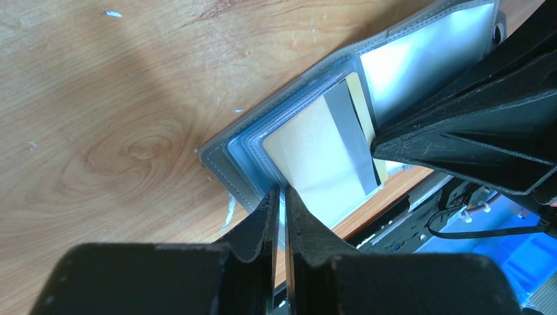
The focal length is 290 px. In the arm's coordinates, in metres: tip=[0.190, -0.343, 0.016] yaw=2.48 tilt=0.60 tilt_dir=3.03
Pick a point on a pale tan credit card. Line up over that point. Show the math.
Pale tan credit card: pixel (309, 150)
Going straight down, the gripper lands at: (271, 182)
Offset right in the image ≈ 0.014 m
Offset up in the image ≈ 0.023 m
Image right, in the arm's axes = (cos(yaw), sin(yaw)) = (cos(2.48), sin(2.48)) = (-0.789, 0.614)
Image up, in the arm's axes = (-sin(yaw), cos(yaw)) = (-0.614, -0.789)
Move = offset right × image right + offset up × image up = 0.014 × (-0.789, 0.614) + 0.023 × (-0.614, -0.789) = (-0.025, -0.010) m
Target = tip + move = (0.190, -0.343) + (-0.025, -0.010) = (0.165, -0.353) m
Distance to move = √((-0.025)² + (-0.010)²) = 0.027 m
Lined up before moving (within 0.02 m)? 0.027 ≥ 0.02, so no
